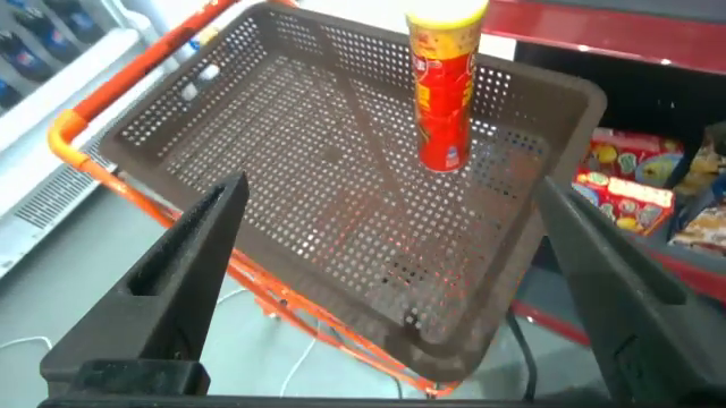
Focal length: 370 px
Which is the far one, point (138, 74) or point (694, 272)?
Point (694, 272)

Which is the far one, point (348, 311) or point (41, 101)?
Point (41, 101)

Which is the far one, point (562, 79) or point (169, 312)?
Point (562, 79)

